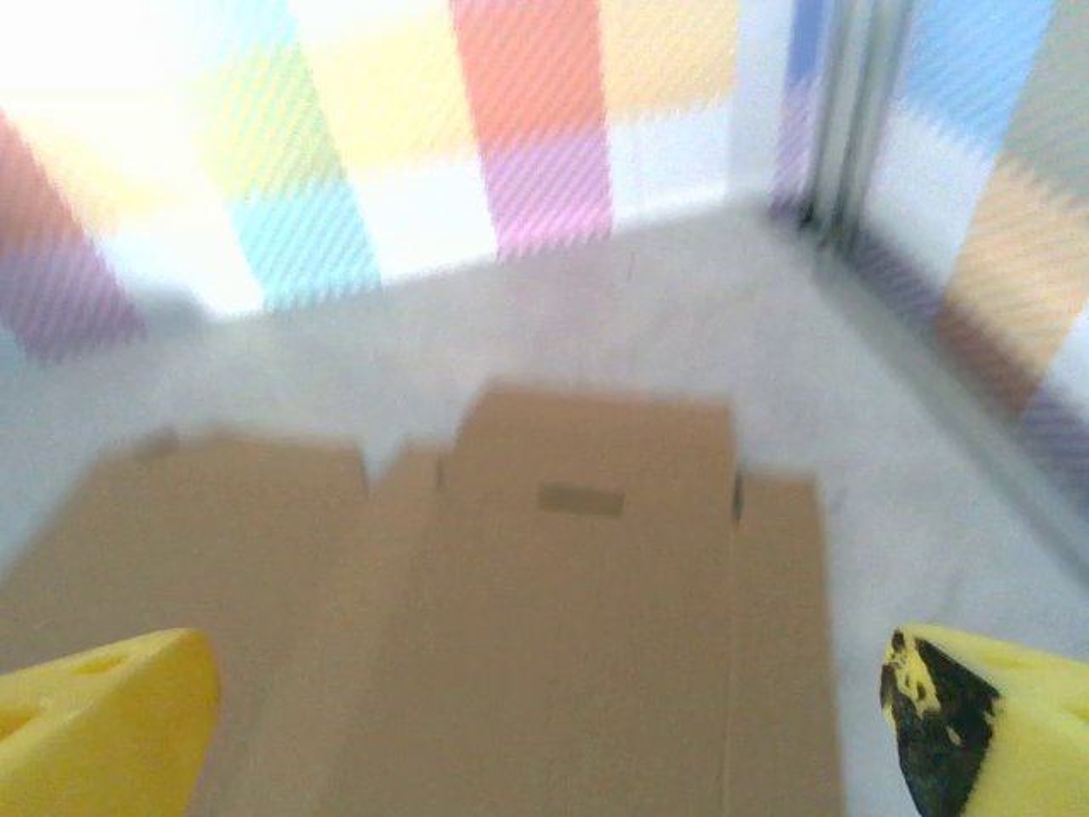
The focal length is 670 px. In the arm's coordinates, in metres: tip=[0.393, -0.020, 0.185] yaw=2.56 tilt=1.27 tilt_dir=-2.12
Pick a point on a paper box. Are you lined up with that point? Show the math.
Paper box: at (562, 596)
Going straight down, the gripper lands: below the picture
Error right in the picture ≈ -0.011 m
Error up in the picture ≈ 0.114 m
Picture right, in the arm's axes = (cos(yaw), sin(yaw)) = (cos(2.56), sin(2.56)) = (-0.836, 0.549)
Picture up, in the arm's axes = (-sin(yaw), cos(yaw)) = (-0.549, -0.836)
Move = error right × picture right + error up × picture up = -0.011 × (-0.836, 0.549) + 0.114 × (-0.549, -0.836) = (-0.053, -0.101) m
New position = tip + move = (0.393, -0.020) + (-0.053, -0.101) = (0.340, -0.121) m
Distance to move = √((-0.053)² + (-0.101)²) = 0.114 m
Lined up (within 0.02 m)? 0.114 ≥ 0.02, so no
